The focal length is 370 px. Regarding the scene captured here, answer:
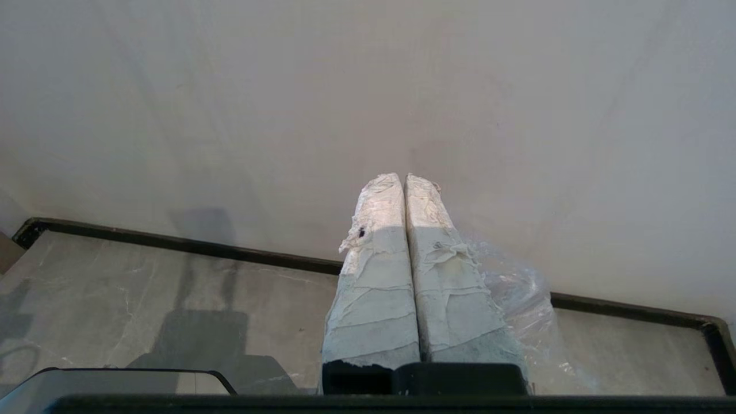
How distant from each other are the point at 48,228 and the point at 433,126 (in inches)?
41.35

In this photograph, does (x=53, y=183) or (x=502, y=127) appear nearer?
(x=502, y=127)

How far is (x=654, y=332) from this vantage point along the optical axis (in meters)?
0.80

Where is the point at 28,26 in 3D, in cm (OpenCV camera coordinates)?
(-47.4, -25.2, 51.2)

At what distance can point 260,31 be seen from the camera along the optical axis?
0.46 m

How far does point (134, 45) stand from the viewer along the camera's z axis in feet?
1.66

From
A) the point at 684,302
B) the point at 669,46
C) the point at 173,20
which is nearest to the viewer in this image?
the point at 669,46

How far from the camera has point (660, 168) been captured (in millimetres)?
522

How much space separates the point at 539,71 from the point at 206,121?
1.606 ft

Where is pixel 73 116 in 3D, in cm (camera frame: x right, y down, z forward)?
(-51.3, -15.8, 63.7)

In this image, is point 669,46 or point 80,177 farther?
point 80,177

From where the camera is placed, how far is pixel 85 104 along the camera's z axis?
0.61m

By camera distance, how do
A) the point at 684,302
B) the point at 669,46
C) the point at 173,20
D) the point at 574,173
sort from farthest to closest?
the point at 684,302 > the point at 574,173 > the point at 173,20 > the point at 669,46

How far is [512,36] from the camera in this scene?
418 millimetres

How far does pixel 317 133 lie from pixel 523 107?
29.6 cm

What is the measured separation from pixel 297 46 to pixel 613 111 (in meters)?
0.41

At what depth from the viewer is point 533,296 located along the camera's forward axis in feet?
1.72

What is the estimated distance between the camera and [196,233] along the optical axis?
0.87 meters

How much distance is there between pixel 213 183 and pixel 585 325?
846 millimetres

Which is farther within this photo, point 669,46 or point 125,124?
point 125,124

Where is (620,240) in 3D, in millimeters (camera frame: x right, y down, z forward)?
(444, 58, 648)

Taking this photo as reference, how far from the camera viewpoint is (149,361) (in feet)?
2.50

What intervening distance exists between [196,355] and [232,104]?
0.53m
